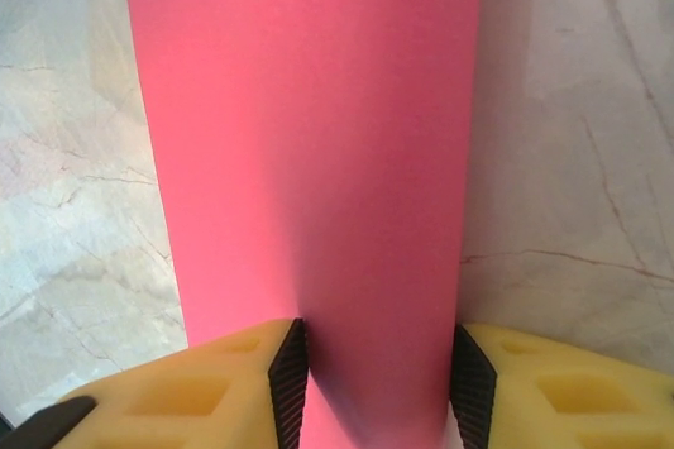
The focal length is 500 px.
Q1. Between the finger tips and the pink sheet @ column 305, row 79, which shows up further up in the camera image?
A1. The pink sheet @ column 305, row 79 is further up in the camera image.

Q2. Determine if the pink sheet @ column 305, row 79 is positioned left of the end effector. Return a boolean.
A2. true

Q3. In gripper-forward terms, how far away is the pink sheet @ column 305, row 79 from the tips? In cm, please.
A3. Something like 1.1 cm.

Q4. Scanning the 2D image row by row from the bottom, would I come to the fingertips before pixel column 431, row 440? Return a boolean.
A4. False.

